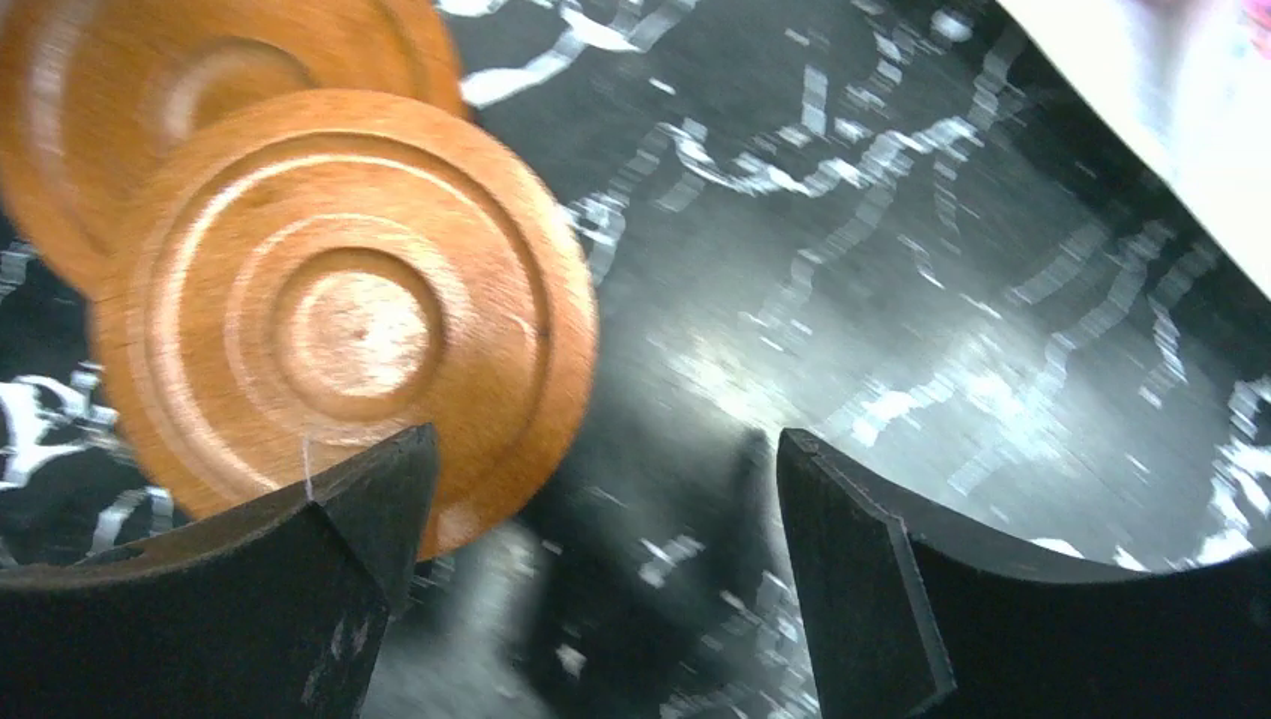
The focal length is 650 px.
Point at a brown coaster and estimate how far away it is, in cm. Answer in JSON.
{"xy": [346, 300], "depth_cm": 15.2}
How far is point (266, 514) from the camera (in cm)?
9.1
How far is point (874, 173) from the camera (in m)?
0.174
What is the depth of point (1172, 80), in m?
0.164
